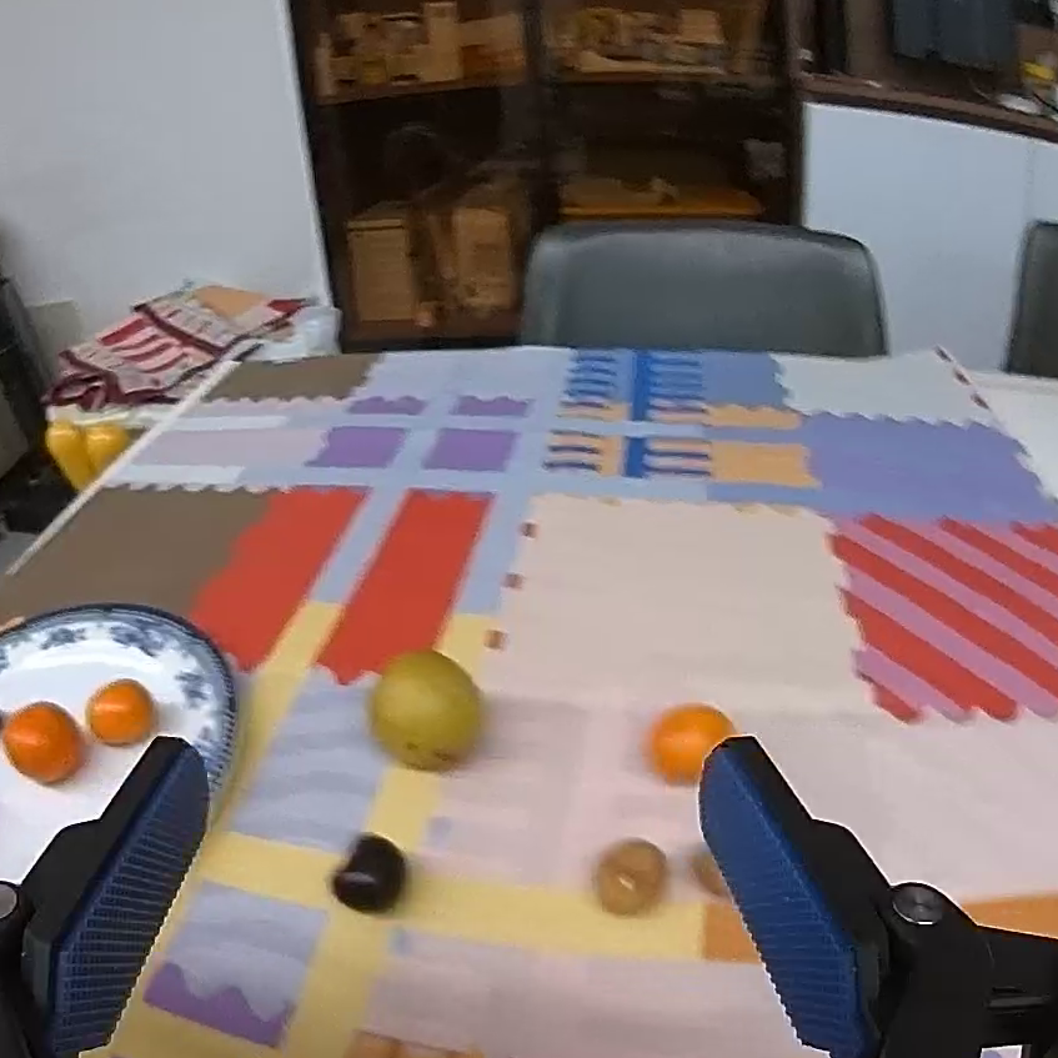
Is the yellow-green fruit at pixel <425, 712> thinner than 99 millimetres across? yes
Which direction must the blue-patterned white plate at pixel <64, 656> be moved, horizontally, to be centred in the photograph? right
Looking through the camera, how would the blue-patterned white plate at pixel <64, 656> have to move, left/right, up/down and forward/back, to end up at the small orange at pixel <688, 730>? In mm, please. right: 314, down: 9 and back: 104
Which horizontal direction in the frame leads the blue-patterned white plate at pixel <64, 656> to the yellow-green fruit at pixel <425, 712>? right
